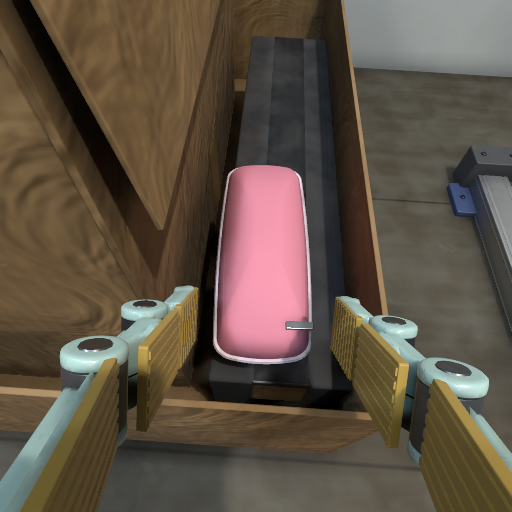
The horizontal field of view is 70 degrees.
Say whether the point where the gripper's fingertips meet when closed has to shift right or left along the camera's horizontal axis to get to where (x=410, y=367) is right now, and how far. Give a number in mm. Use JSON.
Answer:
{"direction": "right", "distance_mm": 52}

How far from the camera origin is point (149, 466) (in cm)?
36.7

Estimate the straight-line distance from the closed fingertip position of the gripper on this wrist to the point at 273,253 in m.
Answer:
0.095

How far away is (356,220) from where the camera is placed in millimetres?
313

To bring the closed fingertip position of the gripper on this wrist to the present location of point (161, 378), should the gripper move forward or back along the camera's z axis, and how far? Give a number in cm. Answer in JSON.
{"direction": "back", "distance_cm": 5.3}

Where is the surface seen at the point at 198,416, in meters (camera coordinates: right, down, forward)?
(-0.035, 0.099, 0.226)

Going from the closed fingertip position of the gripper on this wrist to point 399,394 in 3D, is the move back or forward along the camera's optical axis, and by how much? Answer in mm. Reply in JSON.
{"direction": "back", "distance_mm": 68}

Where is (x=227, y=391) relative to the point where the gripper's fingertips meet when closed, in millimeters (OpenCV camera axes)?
(-30, 76, 119)

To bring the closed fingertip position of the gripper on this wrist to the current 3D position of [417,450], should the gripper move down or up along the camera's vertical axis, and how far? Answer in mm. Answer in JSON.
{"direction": "down", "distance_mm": 25}

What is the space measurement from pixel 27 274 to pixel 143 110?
11.7 centimetres

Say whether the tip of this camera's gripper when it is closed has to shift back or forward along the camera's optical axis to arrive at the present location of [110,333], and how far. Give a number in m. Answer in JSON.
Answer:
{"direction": "forward", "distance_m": 0.074}

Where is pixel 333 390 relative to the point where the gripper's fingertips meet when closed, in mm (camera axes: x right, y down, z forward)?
(56, 66, 93)

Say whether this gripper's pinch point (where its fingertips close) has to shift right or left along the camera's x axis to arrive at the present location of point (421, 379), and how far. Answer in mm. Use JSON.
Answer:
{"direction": "right", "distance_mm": 50}

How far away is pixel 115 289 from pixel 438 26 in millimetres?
772

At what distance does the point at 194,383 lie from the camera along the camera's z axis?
16.02 inches

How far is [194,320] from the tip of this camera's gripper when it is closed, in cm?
4.2

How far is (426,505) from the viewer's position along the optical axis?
0.356m

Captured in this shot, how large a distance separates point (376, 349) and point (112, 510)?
1.112 ft

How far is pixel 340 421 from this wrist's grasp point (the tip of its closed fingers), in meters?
0.071

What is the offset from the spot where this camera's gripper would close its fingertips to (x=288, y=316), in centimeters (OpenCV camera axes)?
(1.8, 0.3, 6.8)
